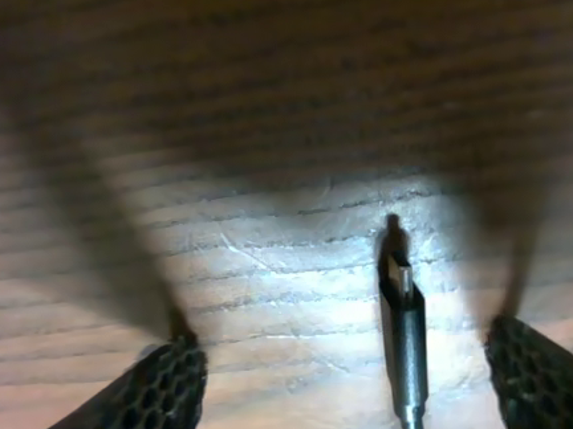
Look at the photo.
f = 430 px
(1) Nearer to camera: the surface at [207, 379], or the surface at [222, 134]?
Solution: The nearer one is the surface at [222, 134].
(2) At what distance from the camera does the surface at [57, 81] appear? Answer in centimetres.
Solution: Somewhere near 6.2 centimeters.
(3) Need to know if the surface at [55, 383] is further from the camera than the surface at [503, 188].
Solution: Yep
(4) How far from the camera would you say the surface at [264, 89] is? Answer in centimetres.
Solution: Depth: 6.1 centimeters.
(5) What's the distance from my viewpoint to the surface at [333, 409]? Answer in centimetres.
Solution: Depth: 11.2 centimeters.
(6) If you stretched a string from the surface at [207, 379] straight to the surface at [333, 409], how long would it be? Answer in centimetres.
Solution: Roughly 3.4 centimeters.
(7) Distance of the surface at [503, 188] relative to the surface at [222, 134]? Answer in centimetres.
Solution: Approximately 4.7 centimeters.
